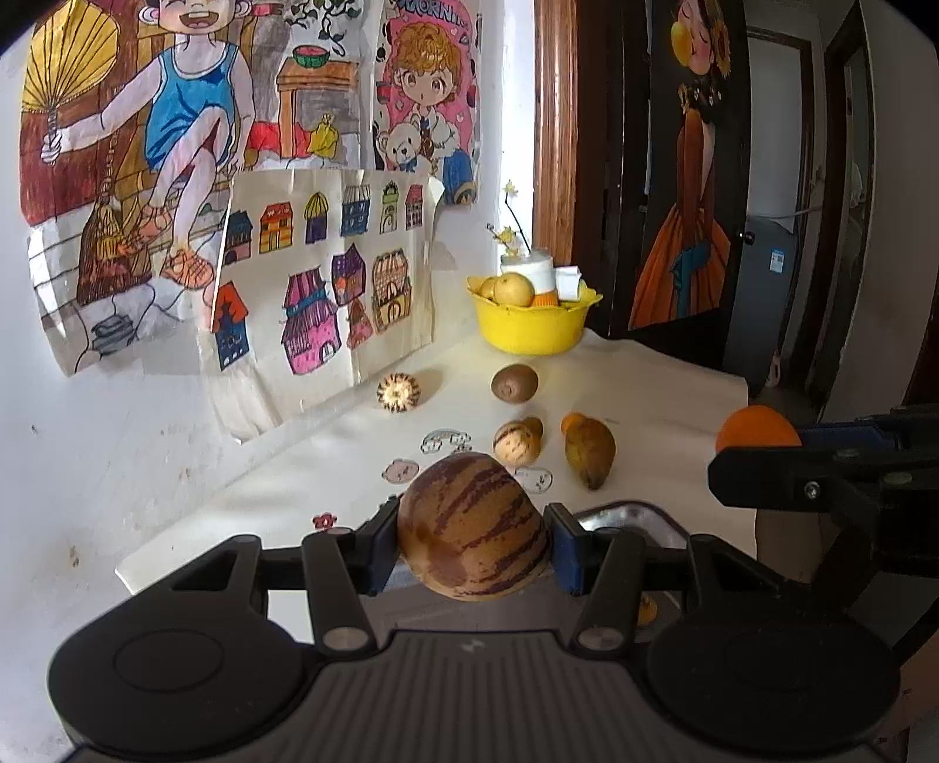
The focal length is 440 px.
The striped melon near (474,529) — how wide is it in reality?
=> around 4.4 centimeters
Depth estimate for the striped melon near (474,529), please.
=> around 12.2 centimeters
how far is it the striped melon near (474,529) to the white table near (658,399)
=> around 52.6 centimeters
